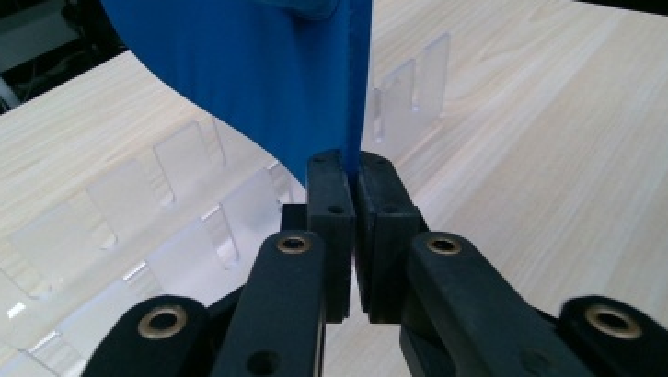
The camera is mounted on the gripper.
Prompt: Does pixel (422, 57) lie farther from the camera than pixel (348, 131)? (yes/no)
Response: Yes.

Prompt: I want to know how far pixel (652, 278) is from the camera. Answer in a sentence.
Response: The distance between the camera and pixel (652, 278) comes out to 201 mm.

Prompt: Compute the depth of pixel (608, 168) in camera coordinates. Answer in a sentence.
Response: The depth of pixel (608, 168) is 252 mm.

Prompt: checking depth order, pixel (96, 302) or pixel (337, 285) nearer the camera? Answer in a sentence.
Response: Of pixel (96, 302) and pixel (337, 285), the lower depth value goes to pixel (337, 285).

